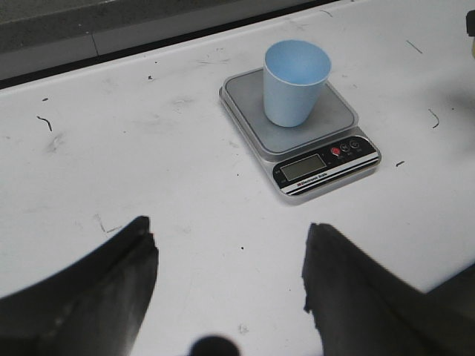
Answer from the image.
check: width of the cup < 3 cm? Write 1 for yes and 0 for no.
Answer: 0
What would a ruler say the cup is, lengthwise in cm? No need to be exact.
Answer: 10 cm
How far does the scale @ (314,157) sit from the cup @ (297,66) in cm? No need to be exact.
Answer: 11 cm
